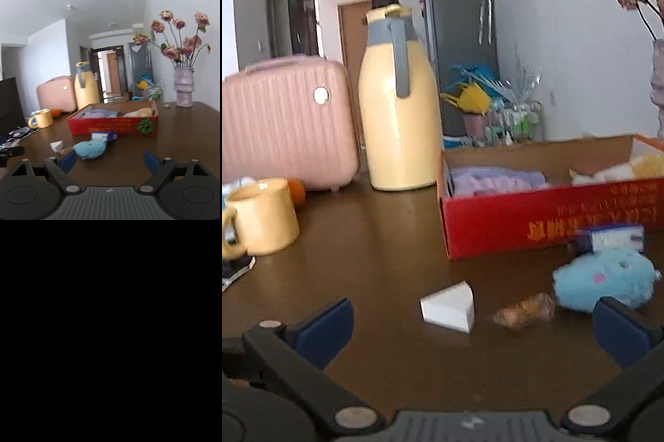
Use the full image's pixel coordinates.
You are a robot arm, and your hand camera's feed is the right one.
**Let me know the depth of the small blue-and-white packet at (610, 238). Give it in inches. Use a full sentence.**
The camera is separated from the small blue-and-white packet at (610, 238) by 13.3 in.

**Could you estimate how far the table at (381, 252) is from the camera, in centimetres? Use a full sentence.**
The camera is separated from the table at (381, 252) by 46.9 cm.

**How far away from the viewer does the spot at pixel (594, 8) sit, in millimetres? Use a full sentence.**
The spot at pixel (594, 8) is at a depth of 1424 mm.

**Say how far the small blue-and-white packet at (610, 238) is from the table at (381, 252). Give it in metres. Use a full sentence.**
The actual distance between the small blue-and-white packet at (610, 238) and the table at (381, 252) is close to 0.260 m.

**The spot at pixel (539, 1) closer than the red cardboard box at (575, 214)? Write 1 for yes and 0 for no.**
0

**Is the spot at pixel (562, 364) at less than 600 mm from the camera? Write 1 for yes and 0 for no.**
1

